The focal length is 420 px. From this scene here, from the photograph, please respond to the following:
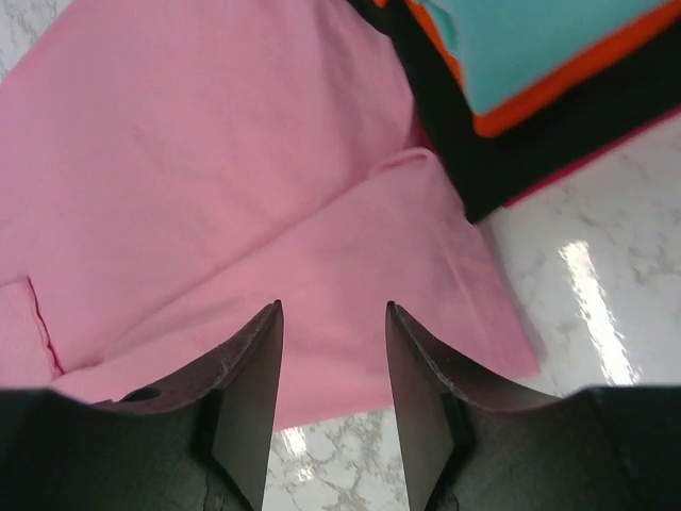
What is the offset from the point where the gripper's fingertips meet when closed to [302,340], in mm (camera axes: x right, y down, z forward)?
(-22, 34, 124)

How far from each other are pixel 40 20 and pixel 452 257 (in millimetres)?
397

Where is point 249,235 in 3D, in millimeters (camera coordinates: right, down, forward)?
(-61, -14, 283)

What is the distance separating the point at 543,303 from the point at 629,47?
118mm

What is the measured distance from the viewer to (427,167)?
0.20 metres

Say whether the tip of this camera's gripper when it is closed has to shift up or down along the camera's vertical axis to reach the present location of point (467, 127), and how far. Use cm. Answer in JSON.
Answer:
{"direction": "up", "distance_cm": 7.6}

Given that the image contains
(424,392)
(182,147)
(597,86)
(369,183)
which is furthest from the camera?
(182,147)

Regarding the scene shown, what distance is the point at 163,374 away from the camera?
332 mm

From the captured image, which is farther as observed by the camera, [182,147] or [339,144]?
[182,147]

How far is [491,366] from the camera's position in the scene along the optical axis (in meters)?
0.22

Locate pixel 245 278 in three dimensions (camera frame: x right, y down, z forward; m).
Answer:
(-0.065, 0.015, 0.288)

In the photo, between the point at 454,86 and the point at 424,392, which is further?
the point at 454,86

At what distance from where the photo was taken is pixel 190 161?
0.30 m

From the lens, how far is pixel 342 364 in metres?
0.26

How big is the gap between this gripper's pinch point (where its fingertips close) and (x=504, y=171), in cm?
9.4

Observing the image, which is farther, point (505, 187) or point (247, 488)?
point (505, 187)

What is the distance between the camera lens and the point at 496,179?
17.5 centimetres

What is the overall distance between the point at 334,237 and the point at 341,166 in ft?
0.14

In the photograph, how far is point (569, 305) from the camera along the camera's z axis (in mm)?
205

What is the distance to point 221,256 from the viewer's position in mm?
295

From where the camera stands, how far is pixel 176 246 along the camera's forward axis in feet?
1.03

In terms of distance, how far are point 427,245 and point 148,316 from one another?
0.767 feet

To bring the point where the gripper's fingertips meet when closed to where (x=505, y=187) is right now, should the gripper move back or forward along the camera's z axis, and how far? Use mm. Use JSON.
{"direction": "forward", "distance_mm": 26}

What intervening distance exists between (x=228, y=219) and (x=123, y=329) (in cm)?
14.8

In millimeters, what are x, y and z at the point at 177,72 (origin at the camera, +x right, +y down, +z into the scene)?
(-116, -132, 296)

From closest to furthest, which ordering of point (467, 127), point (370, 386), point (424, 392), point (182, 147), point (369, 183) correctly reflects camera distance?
point (424, 392), point (467, 127), point (369, 183), point (370, 386), point (182, 147)

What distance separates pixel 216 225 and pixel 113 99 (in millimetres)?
141
